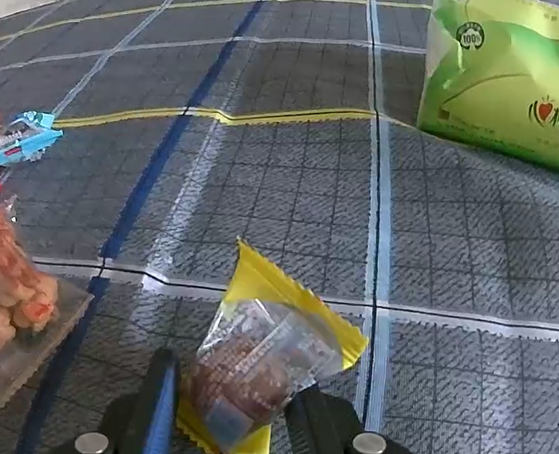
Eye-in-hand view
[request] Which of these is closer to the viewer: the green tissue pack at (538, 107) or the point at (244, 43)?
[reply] The green tissue pack at (538, 107).
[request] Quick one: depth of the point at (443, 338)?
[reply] 13.2 cm.
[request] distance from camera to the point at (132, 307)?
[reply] 14.5 cm.
